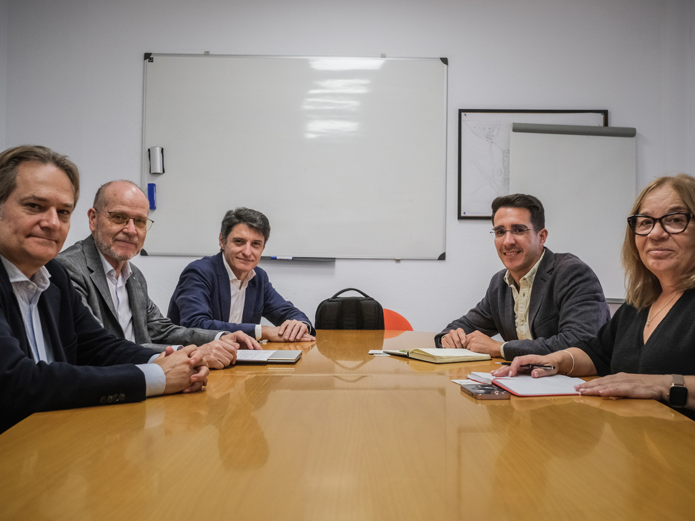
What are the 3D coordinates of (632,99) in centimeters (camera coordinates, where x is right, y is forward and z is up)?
(215, 357, 121)

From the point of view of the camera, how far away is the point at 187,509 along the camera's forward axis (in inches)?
24.0

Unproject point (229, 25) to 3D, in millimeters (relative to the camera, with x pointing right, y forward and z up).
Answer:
(-879, 3636, 1760)

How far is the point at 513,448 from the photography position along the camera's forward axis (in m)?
0.83

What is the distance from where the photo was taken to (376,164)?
360 cm

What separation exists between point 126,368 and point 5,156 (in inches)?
26.6

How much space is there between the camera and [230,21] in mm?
3635

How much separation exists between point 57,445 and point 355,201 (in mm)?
2934

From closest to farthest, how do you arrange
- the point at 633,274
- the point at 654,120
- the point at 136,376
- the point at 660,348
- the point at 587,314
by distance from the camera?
1. the point at 136,376
2. the point at 660,348
3. the point at 633,274
4. the point at 587,314
5. the point at 654,120

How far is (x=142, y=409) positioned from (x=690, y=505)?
101 cm

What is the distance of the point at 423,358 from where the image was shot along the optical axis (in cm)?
179

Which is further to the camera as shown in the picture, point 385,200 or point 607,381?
point 385,200

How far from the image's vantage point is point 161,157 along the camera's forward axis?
3.57 m

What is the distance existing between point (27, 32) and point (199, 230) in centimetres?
195

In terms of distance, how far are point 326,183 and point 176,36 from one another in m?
1.56

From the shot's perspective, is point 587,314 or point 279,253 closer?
point 587,314

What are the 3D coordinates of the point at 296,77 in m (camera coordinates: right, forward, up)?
(-0.38, 3.62, 1.37)

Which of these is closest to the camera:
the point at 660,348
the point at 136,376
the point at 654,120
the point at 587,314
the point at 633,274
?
the point at 136,376

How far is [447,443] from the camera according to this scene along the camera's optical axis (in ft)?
2.79

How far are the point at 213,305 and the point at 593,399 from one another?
2052 mm

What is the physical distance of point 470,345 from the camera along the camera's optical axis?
1.99 m

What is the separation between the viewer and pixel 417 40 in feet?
11.9

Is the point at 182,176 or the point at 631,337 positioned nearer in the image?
the point at 631,337
